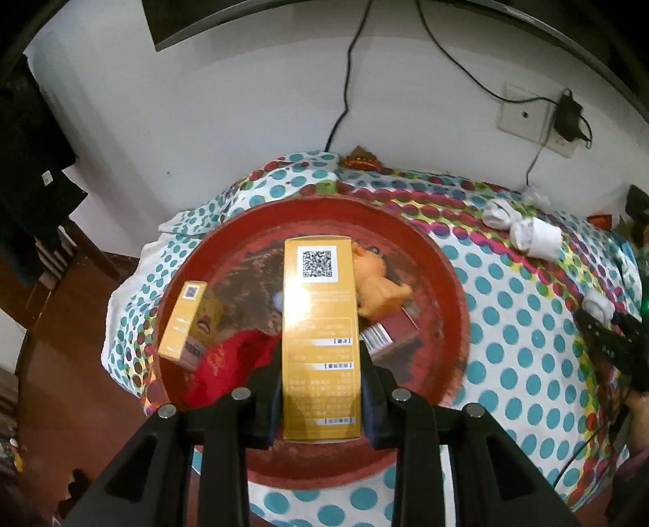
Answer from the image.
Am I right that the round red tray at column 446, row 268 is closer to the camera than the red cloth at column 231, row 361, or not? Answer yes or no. no
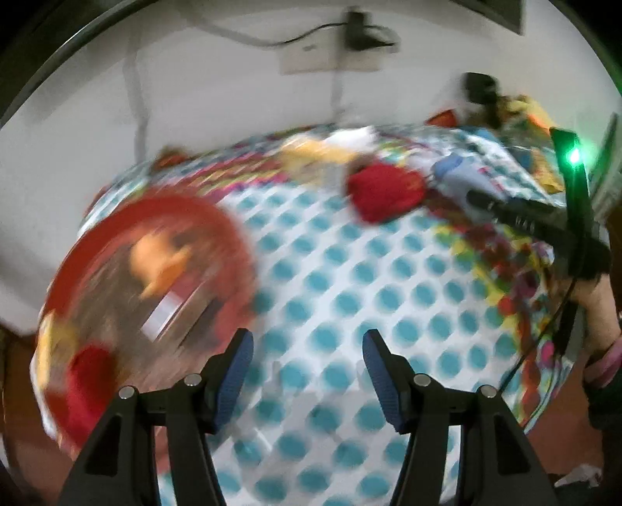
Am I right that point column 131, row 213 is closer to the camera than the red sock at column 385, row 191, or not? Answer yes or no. no
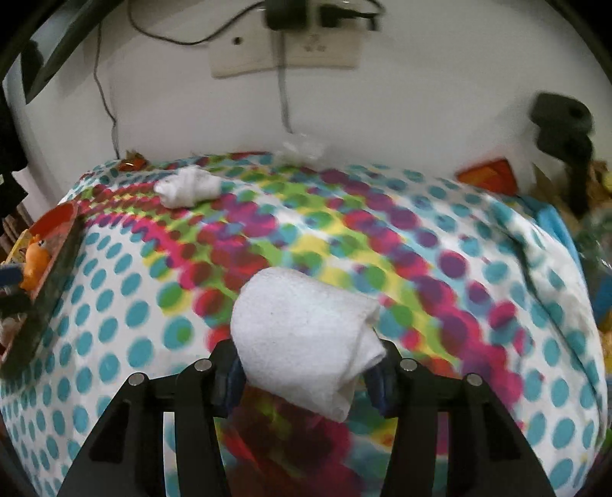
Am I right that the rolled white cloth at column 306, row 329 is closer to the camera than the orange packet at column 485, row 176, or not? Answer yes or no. yes
